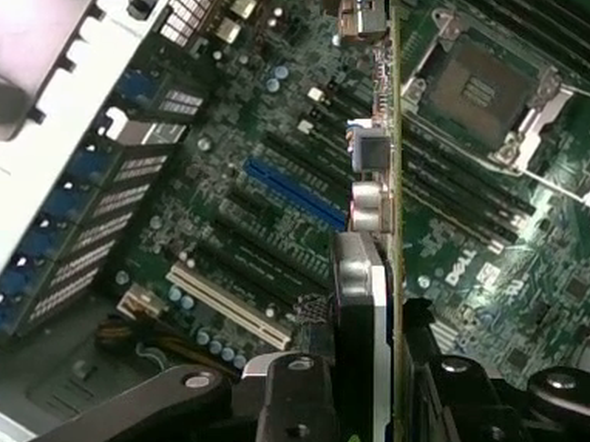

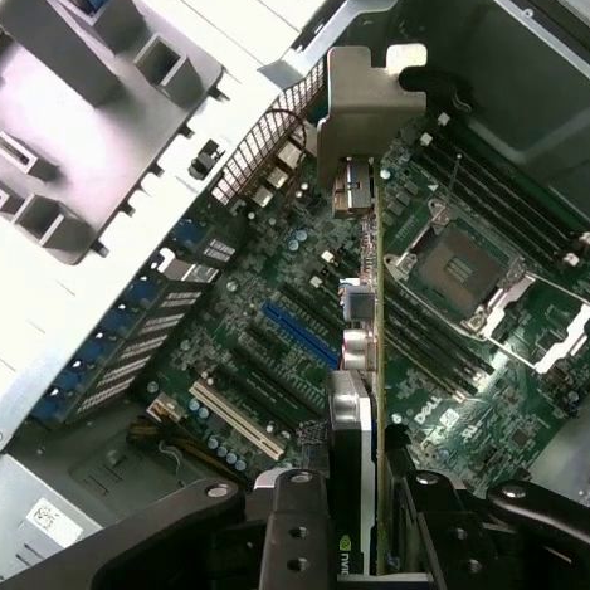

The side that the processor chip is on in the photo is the right.
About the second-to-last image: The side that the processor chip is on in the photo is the right.
